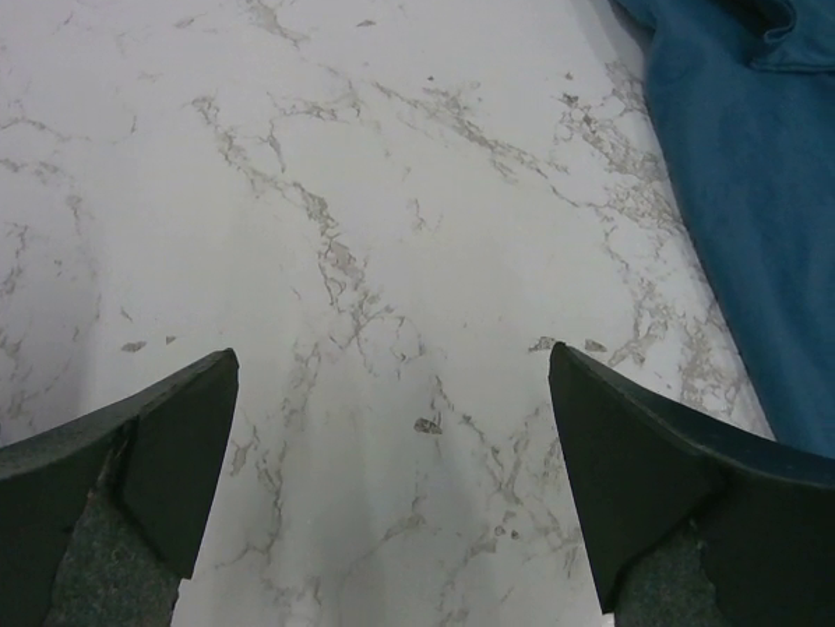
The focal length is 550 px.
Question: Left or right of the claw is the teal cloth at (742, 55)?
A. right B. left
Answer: A. right

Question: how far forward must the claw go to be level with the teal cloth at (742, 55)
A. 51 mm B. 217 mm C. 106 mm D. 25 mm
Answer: B. 217 mm

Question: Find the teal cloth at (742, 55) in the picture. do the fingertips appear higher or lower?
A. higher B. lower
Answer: B. lower

